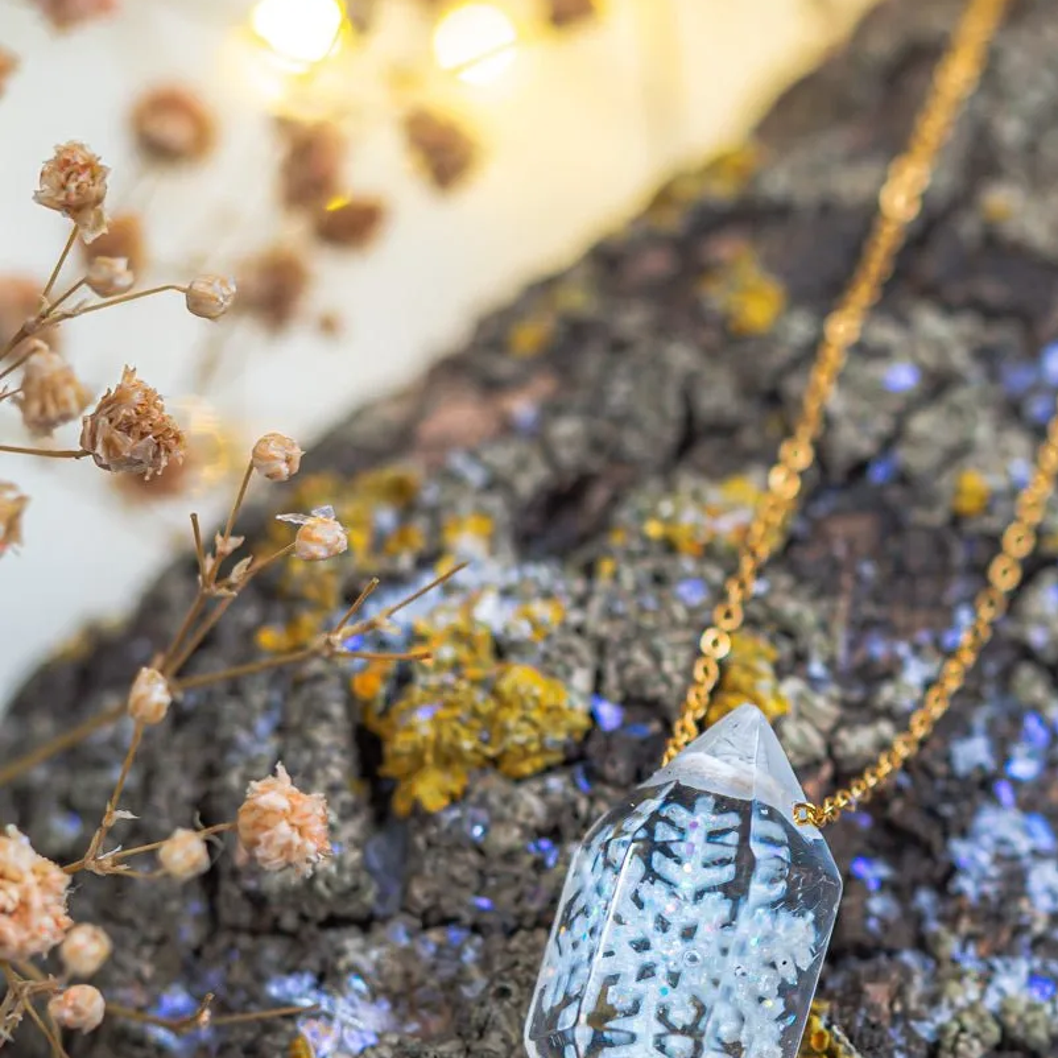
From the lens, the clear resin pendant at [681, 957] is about 6.0 inches away.
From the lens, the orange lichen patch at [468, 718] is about 6.6 inches away.
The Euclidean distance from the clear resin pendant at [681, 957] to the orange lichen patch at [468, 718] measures 1.0 inches.
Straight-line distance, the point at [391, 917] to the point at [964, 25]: 3.7 inches.
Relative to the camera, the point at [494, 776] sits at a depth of 6.5 inches.
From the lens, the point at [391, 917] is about 6.4 inches away.
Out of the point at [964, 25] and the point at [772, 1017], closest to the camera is the point at [772, 1017].
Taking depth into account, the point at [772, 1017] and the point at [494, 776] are 1.0 inches apart.
